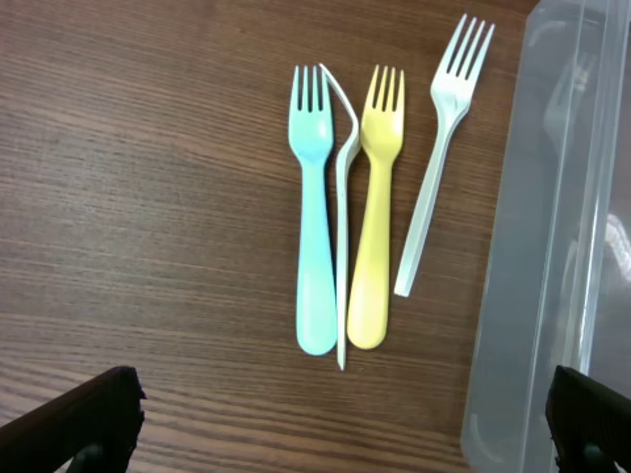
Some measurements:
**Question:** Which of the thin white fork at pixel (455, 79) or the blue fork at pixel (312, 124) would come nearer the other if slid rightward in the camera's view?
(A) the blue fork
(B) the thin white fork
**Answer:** (A) the blue fork

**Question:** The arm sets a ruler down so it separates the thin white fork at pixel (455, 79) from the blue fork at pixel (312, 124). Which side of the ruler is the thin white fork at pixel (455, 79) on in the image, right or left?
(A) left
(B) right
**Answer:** (B) right

